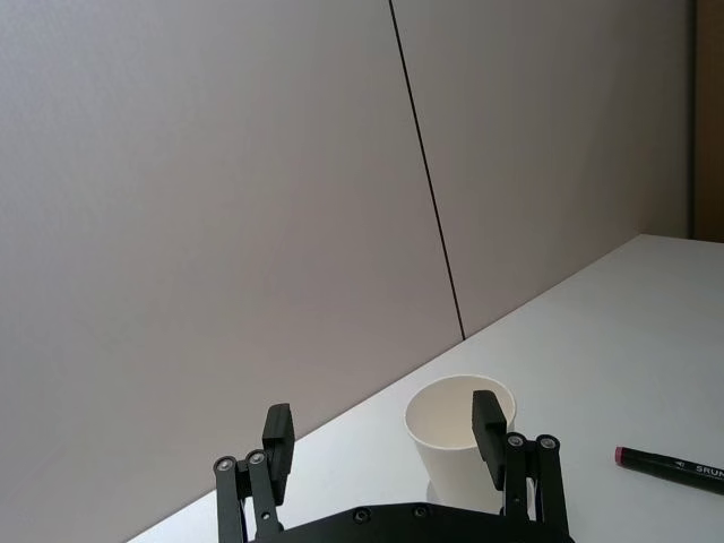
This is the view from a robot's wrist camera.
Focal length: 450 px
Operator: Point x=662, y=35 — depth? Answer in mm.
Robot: Roughly 716mm.
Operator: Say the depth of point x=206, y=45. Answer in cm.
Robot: About 41.5cm from the camera.
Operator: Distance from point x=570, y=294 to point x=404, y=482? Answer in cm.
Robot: Straight line: 41.0cm.
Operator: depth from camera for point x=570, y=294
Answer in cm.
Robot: Estimated at 68.5cm.
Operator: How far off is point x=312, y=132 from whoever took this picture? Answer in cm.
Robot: It's roughly 48.2cm from the lens.
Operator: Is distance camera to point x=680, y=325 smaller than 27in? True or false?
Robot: True.
